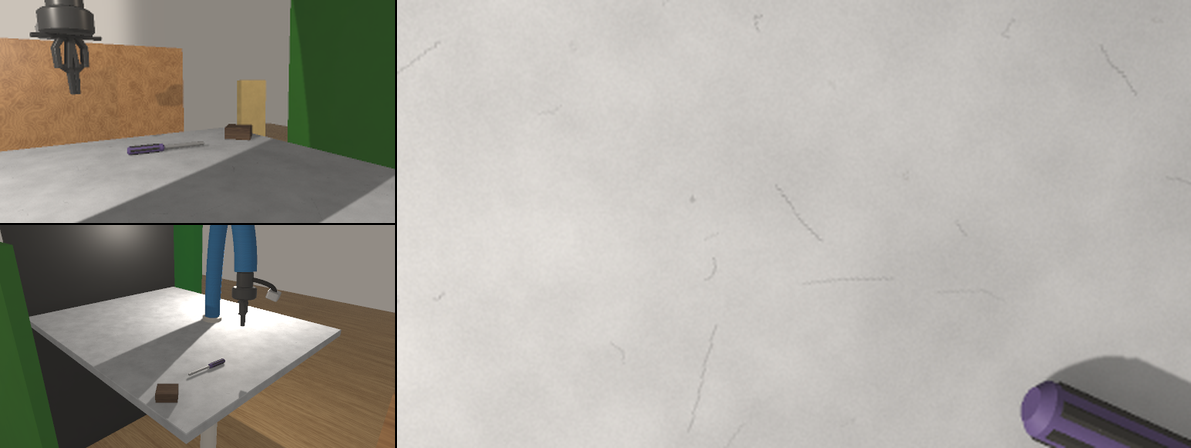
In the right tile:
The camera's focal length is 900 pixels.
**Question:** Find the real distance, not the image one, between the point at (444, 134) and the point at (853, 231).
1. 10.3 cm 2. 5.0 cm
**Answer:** 1

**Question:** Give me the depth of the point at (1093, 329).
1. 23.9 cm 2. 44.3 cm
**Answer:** 1

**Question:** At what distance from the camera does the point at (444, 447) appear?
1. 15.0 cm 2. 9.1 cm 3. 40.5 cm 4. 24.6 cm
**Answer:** 4

